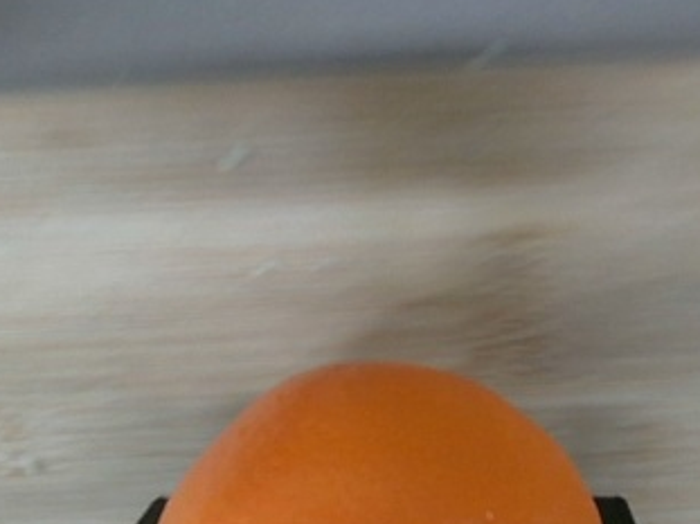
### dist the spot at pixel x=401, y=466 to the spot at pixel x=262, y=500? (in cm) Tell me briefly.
The distance is about 1.9 cm.

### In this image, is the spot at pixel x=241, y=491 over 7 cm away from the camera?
Yep.

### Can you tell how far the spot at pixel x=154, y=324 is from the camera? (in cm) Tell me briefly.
Close to 20.6 cm.

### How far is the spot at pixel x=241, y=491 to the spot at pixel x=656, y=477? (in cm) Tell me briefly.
Roughly 12.4 cm.

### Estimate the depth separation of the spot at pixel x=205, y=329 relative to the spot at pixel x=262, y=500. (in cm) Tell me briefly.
Estimated 8.6 cm.

